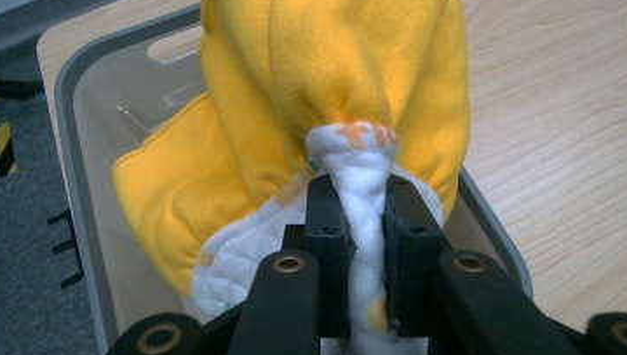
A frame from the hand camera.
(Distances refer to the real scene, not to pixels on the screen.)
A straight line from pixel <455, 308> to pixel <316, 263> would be 2.6 cm long.
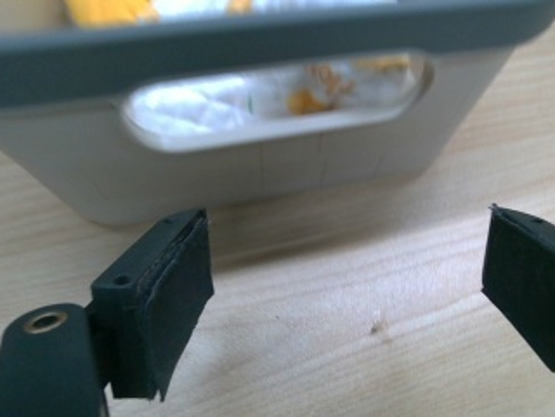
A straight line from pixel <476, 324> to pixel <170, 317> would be 11.7 cm long.
